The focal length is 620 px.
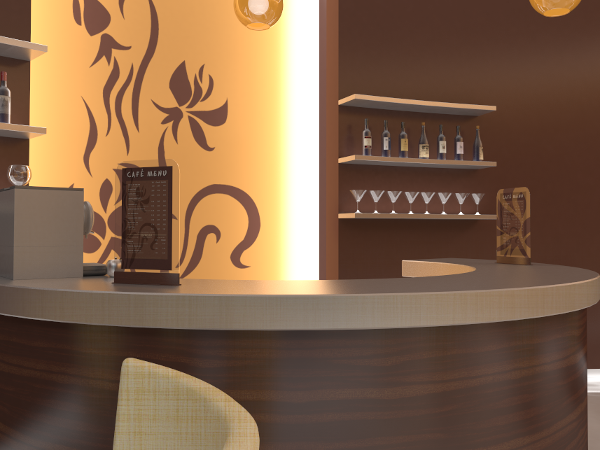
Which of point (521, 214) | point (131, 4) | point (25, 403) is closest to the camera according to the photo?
point (25, 403)

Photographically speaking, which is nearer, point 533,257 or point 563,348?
point 563,348

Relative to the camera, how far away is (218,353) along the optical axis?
1791 mm

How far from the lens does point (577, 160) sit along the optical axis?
535 centimetres

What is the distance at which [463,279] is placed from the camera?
7.50 ft

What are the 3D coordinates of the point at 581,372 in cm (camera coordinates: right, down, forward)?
(108, 57, 239)

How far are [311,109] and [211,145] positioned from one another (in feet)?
3.41

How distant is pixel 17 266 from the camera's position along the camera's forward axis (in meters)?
2.23

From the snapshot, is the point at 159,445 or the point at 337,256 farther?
the point at 337,256

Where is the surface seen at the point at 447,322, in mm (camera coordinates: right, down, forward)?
(431, 287, 1823)

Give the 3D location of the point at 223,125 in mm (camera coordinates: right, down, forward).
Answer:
(-621, -809, 5039)

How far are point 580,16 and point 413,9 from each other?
1.56 m

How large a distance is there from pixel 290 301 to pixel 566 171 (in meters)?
4.33

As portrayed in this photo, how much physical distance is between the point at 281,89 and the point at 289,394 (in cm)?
392

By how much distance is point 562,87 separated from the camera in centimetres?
534

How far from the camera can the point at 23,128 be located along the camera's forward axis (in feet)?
10.7

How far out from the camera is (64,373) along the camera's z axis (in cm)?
194

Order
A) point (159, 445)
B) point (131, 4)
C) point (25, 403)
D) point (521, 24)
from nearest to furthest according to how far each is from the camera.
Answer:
point (159, 445) → point (25, 403) → point (131, 4) → point (521, 24)

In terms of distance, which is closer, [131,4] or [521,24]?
[131,4]

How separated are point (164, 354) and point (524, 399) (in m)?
1.17

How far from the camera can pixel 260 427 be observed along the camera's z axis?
5.84ft

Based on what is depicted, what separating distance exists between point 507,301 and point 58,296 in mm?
1376

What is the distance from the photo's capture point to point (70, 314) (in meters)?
1.86
